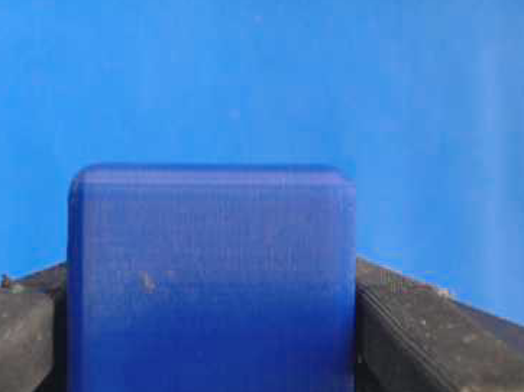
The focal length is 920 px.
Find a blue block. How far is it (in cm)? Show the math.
Pixel: (212, 291)
Opposite edges: (68, 302), (353, 306)
Span in the image = √((353 - 68)² + (306 - 302)²) = 285 px
Real span ≈ 4.2 cm
Depth = focal length × real span / span in the image = 920 × 4.2 / 285 = 13.6 cm
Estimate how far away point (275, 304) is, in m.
0.135
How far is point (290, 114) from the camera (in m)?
0.376
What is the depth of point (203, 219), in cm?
13.5
